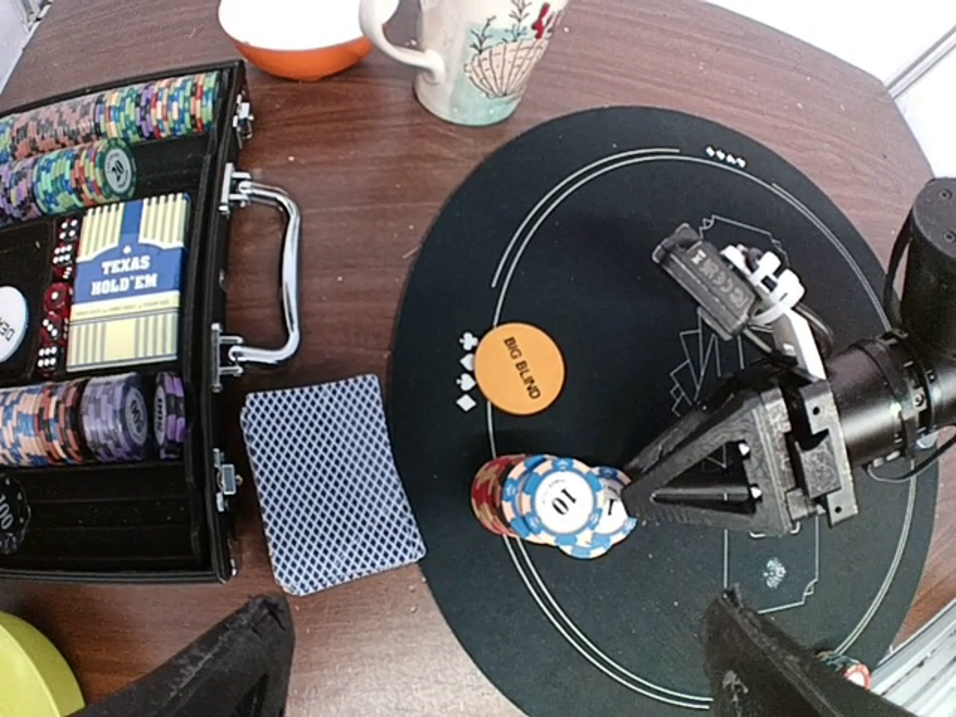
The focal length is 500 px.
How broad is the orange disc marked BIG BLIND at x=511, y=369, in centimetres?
About 4.8cm across.
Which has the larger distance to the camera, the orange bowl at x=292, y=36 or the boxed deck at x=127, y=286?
I think the orange bowl.
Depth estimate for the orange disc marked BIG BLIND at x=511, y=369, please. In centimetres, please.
26.0cm from the camera.
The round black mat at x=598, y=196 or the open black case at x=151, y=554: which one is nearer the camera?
Should be the open black case.
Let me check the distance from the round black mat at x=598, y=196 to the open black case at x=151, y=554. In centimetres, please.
~32.9cm
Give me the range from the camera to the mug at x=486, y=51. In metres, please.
Depth: 0.239m.
